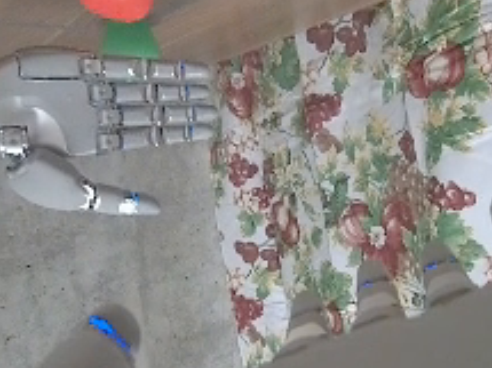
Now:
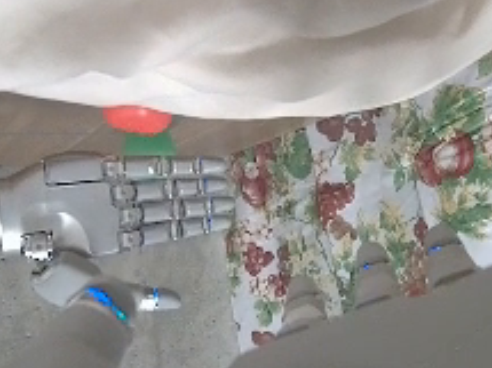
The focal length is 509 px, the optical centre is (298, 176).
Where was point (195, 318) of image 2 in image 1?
[179, 227]
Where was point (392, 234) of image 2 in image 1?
[378, 147]
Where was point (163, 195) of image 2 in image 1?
[144, 99]
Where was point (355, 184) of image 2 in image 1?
[343, 96]
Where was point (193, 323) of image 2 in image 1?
[177, 231]
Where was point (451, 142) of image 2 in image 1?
[443, 53]
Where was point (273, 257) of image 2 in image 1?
[258, 169]
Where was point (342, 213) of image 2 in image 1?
[328, 126]
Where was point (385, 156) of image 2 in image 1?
[375, 67]
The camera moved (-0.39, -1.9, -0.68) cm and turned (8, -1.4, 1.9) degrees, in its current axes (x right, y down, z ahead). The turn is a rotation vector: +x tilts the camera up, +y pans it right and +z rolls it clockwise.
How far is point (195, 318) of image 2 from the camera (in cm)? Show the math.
In image 1: (179, 227)
Lens distortion: small, but non-square pixels can throw off triangulation
Estimated depth ≈ 99.1 cm
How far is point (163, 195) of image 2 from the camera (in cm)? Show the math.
In image 1: (144, 99)
Lens distortion: small, but non-square pixels can throw off triangulation
Estimated depth ≈ 51.4 cm
